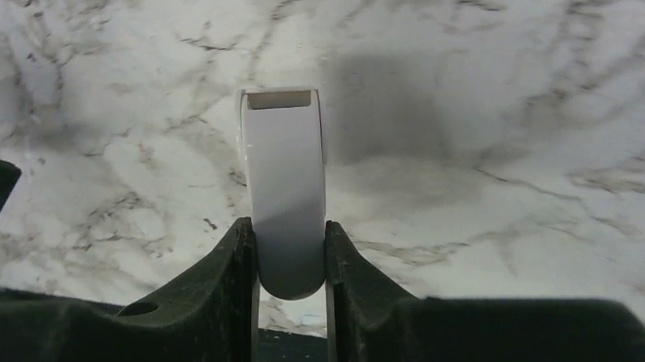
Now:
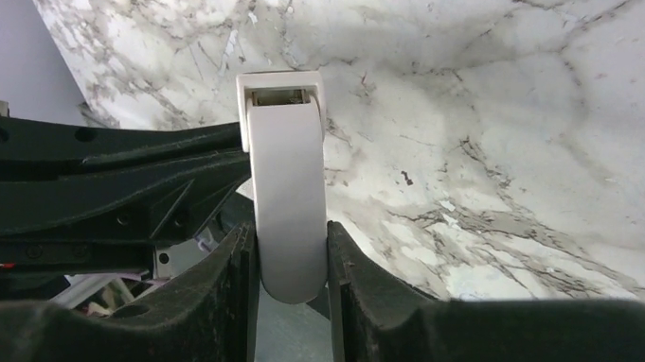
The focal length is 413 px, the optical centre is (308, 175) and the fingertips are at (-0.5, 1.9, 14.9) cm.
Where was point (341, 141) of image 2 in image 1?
[149, 209]
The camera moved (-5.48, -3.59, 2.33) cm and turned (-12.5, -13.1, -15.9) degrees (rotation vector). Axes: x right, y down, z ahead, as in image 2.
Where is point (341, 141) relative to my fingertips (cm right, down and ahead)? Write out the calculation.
Match in image 1: (149, 209)
Lens distortion: small
With the camera's turn undone = (149, 209) rotated by (12.5, 13.1, 15.9) degrees = (257, 89)
Parallax in x = 257 - 341 = -84 px
Pixels from centre = 257 - 308 = -51 px
Depth = (focal length * move right - pixels from centre * move ahead) / parallax = (413 * (-5.48) - (-51) * 2.33) / (-84) = (-2263.24 - (-118.83)) / (-84) = -2144.41 / (-84) = 25.5 cm
Right of the camera = (x - centre x) * depth / focal length = (341 - 308) * 25.5 / 413 = 2.0 cm
Down from the camera = (y - centre y) * depth / focal length = (141 - 175) * 25.5 / 413 = -2.1 cm
From the fingertips = (right, down, depth) - fingertips = (2.0, -2.1, 25.5) - (-0.5, 1.9, 14.9) = (2.5, -4.0, 10.6) cm
Would closing now pinch that exact spot? no
